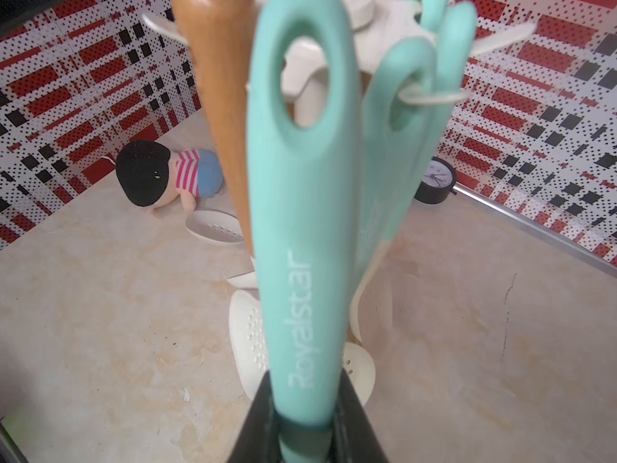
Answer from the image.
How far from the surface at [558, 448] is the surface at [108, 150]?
910 millimeters
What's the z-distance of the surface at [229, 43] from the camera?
71 millimeters
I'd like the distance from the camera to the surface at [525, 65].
438 millimeters
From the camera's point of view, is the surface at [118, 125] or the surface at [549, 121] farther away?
the surface at [118, 125]
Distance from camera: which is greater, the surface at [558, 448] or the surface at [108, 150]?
the surface at [108, 150]
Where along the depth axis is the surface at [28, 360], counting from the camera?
390 millimeters
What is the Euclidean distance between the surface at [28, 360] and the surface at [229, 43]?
541 millimeters
